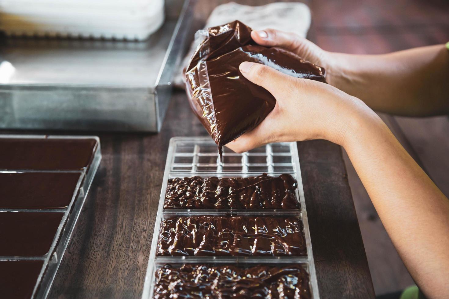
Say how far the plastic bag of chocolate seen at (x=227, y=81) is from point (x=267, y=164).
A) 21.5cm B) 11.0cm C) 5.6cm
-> B) 11.0cm
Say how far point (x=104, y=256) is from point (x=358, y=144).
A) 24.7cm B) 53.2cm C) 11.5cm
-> A) 24.7cm
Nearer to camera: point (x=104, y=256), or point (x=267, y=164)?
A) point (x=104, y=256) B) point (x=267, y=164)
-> A) point (x=104, y=256)
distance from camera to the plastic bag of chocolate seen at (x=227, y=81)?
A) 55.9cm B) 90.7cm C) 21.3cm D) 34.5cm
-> A) 55.9cm
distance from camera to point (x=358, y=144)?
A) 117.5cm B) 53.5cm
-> B) 53.5cm
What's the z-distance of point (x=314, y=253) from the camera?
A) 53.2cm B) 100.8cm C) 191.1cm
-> A) 53.2cm
